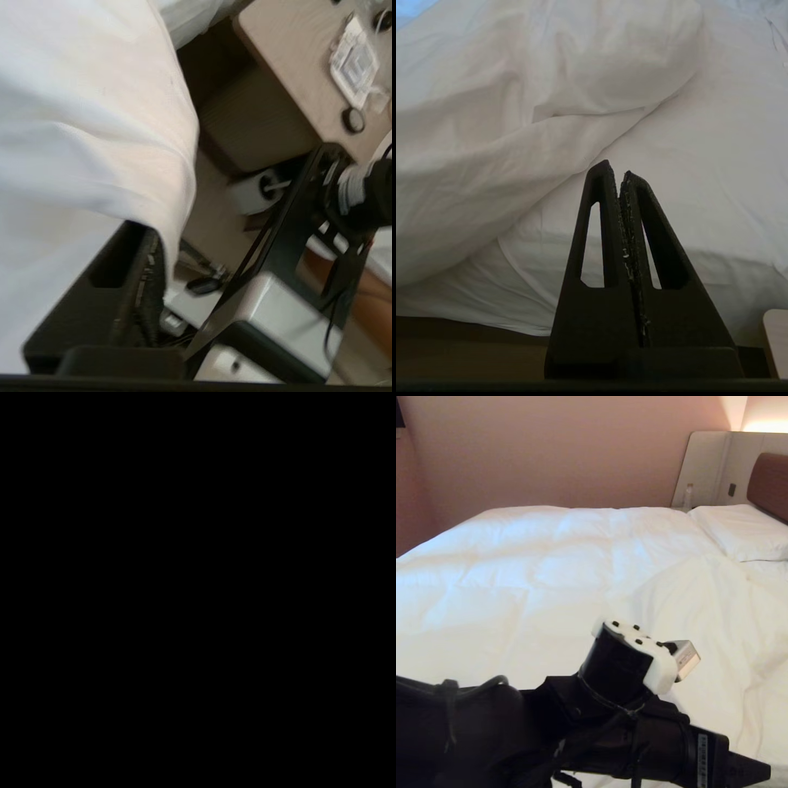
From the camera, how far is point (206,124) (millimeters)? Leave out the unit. 998
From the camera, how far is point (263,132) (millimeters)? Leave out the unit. 870
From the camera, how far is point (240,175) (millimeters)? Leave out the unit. 1128
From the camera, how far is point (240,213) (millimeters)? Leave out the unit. 1171
